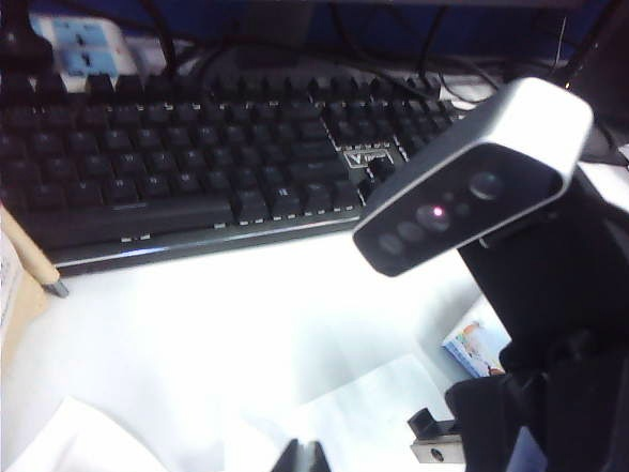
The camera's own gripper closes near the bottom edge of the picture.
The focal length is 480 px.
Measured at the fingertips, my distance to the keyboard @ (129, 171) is 24.7 cm.
